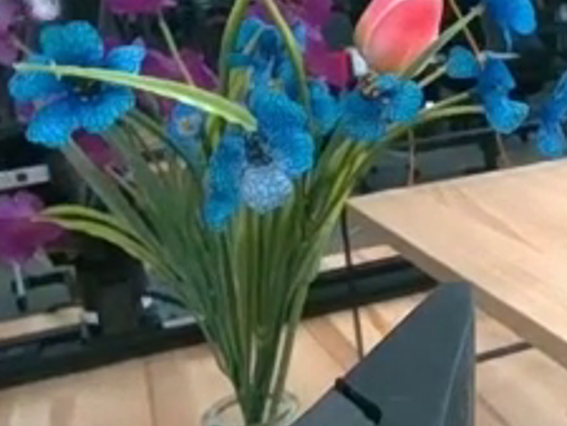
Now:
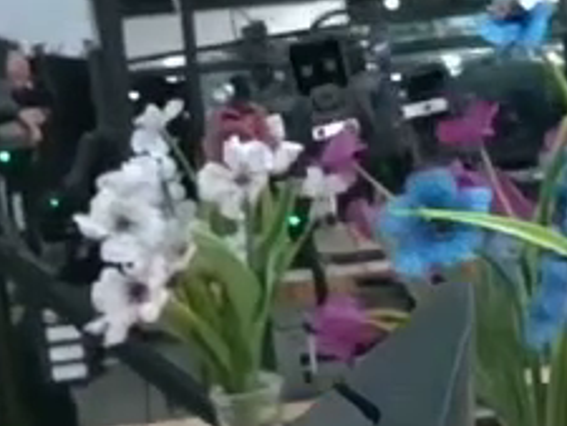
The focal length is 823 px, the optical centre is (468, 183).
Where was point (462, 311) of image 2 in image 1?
on the gripper
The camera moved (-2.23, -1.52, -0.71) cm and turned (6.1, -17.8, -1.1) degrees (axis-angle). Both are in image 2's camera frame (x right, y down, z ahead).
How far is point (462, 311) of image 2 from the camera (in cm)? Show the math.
In image 1: it moves with the camera, so can't triangulate
Depth ≈ 9.6 cm
